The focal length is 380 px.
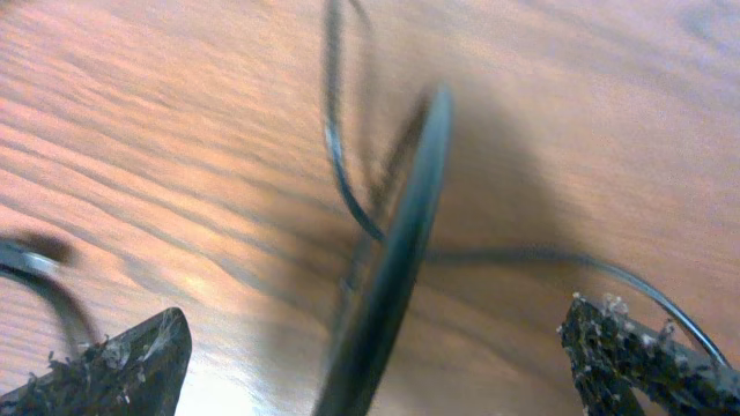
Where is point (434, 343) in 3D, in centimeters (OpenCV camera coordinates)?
(3.2, 6.6, 17.8)

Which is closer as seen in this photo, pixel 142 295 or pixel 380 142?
pixel 142 295

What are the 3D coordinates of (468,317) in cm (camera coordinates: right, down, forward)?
(5.0, 5.5, 18.5)

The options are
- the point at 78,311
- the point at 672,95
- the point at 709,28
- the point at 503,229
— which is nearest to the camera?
the point at 78,311

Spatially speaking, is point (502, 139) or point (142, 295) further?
point (502, 139)

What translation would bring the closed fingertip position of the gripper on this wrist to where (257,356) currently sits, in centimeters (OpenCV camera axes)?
(-4.9, 3.2, 7.2)

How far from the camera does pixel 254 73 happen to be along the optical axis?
21.4 cm

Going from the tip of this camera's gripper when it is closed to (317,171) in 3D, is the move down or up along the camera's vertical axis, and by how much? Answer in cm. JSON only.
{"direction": "up", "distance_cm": 5.3}

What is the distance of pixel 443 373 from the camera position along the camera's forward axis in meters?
0.174

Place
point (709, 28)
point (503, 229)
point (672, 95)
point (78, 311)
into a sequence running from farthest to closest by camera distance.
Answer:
point (709, 28) > point (672, 95) > point (503, 229) > point (78, 311)

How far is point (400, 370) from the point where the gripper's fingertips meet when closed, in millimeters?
89

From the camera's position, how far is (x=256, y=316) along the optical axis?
0.173 metres

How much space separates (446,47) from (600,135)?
0.361 ft

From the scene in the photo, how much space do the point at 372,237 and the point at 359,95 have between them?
3.34 inches

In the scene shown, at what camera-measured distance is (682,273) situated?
8.15 inches

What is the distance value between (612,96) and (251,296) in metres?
0.251

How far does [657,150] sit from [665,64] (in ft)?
0.239

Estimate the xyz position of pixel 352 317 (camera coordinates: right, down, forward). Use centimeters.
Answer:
(-0.7, 5.3, 17.8)

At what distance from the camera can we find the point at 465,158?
21.3 cm

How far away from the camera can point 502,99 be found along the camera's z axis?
23.0 cm

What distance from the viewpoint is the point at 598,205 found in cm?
21.4

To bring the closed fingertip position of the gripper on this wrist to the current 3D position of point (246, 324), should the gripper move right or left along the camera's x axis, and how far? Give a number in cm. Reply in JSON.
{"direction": "left", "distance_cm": 5.4}

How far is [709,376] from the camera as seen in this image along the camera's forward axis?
6.1cm

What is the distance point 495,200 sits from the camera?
20.7 cm

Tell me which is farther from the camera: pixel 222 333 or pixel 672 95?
pixel 672 95

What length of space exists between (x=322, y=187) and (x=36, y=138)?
14.5 centimetres

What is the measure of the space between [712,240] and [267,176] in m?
0.256
